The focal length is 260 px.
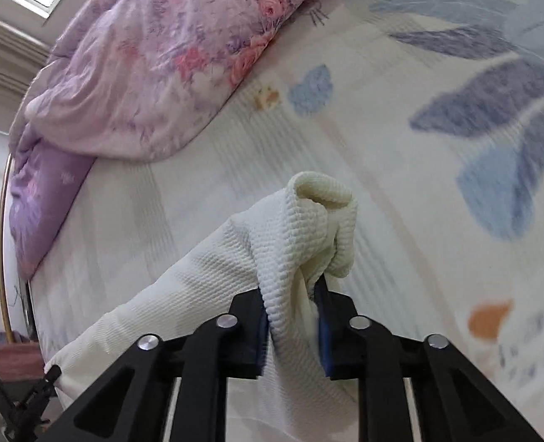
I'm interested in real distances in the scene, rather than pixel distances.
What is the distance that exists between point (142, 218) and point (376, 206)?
1.105 ft

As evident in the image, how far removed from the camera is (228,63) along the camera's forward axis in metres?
0.289

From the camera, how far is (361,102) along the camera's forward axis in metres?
0.257

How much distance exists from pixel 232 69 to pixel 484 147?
32.2 cm

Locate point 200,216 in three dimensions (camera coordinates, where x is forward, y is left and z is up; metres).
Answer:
(0.323, 0.092, 0.006)

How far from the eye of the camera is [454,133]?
209 mm

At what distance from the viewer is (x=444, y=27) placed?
214 millimetres

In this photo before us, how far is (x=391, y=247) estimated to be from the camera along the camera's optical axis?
8.88 inches

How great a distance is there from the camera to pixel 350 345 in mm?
69

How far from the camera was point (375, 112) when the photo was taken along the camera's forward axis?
0.817 feet

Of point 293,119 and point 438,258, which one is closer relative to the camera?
point 438,258

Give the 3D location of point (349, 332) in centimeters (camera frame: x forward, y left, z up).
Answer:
(7.1, -2.3, -3.5)

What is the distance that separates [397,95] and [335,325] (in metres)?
0.269

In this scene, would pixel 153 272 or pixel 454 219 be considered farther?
pixel 153 272

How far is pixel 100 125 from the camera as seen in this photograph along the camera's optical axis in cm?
38.0

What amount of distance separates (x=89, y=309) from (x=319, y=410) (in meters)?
0.554

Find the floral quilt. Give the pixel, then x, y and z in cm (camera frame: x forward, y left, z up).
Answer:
[155,54], at (30.2, 18.2, 24.8)

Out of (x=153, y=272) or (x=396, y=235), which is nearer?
(x=396, y=235)
